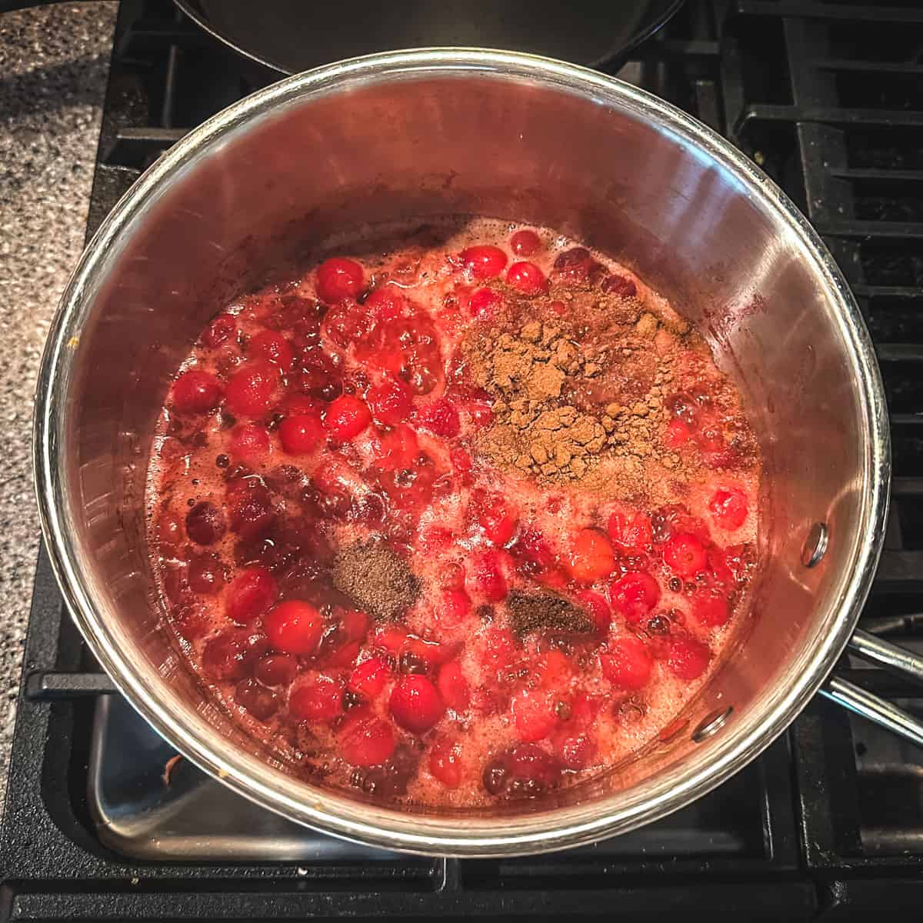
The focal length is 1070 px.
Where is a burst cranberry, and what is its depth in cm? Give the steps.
Pixel: (232, 654)
Opposite edges: (202, 668), (264, 638)
Span in pixels = √((264 - 202)² + (668 - 638)²) = 69 px
Real span ≈ 2.0 cm
Depth = focal length · real span / span in pixels = 1070 · 2.0 / 69 = 31.0 cm
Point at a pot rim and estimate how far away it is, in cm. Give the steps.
Pixel: (356, 811)
Opposite edges: (156, 164), (724, 778)
Span in pixels = √((724 - 156)² + (778 - 164)²) = 836 px
Real span ≈ 21.2 cm
Depth = focal length · real span / span in pixels = 1070 · 21.2 / 836 = 27.1 cm
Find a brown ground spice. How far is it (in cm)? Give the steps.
Pixel: (375, 580)
Opposite edges: (338, 554), (411, 604)
Span in pixels = √((411 - 338)² + (604 - 554)²) = 88 px
Real span ≈ 2.7 cm
Depth = focal length · real span / span in pixels = 1070 · 2.7 / 88 = 32.8 cm
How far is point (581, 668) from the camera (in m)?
0.318
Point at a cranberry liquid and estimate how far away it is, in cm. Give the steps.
Pixel: (453, 515)
Opposite edges: (153, 524), (753, 501)
Span in pixels = √((753 - 153)² + (524 - 501)²) = 600 px
Real span ≈ 18.6 cm
Depth = focal length · real span / span in pixels = 1070 · 18.6 / 600 = 33.2 cm
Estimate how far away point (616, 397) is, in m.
0.340
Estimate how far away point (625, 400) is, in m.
0.340
